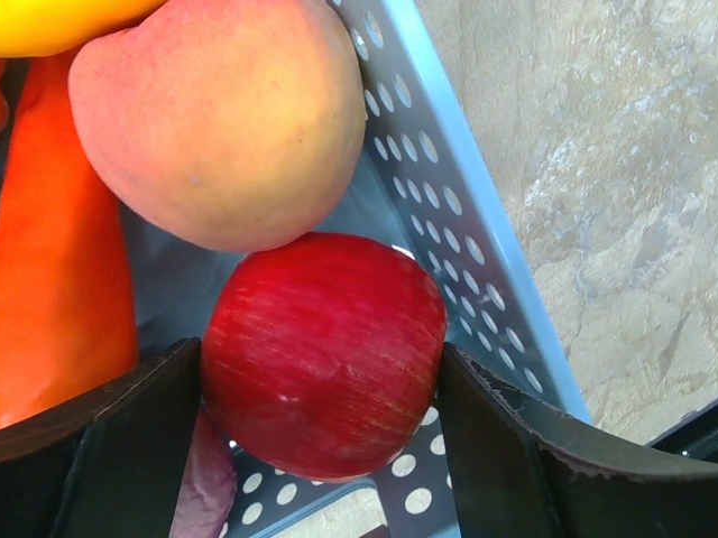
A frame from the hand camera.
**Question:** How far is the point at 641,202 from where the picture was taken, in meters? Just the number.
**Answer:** 0.211

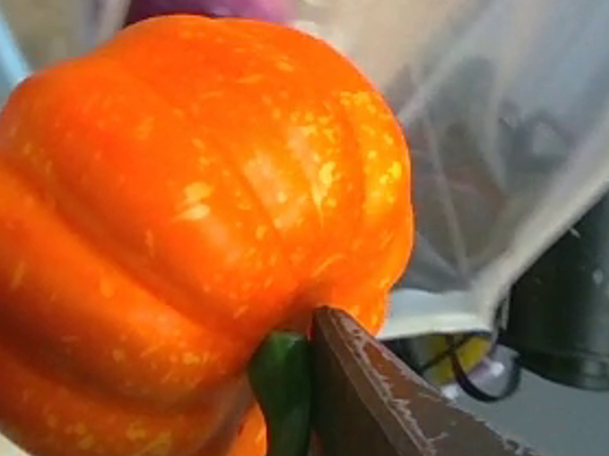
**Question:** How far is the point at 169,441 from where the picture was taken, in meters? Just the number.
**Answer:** 0.132

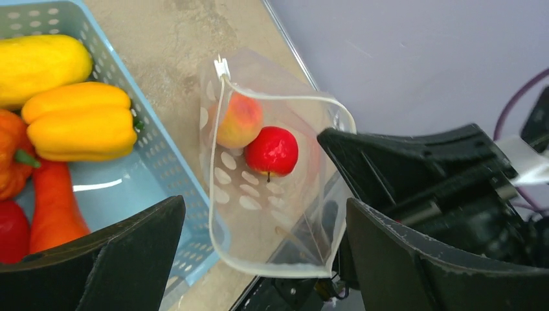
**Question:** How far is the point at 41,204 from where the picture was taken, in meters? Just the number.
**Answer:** 0.238

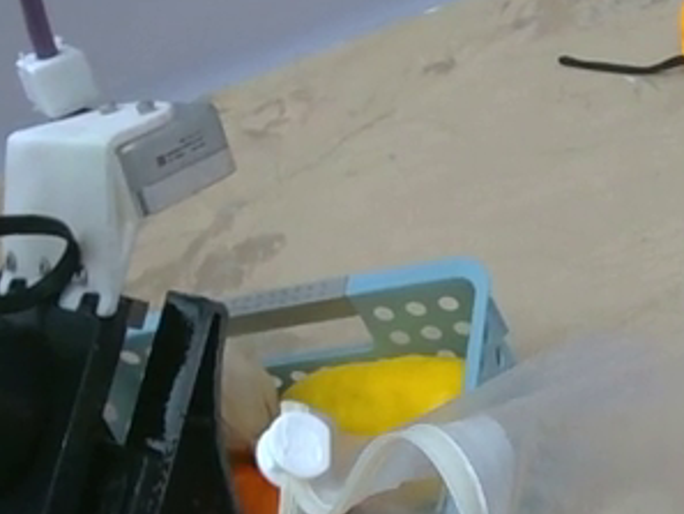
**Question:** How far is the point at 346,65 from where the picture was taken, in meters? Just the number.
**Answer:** 0.694

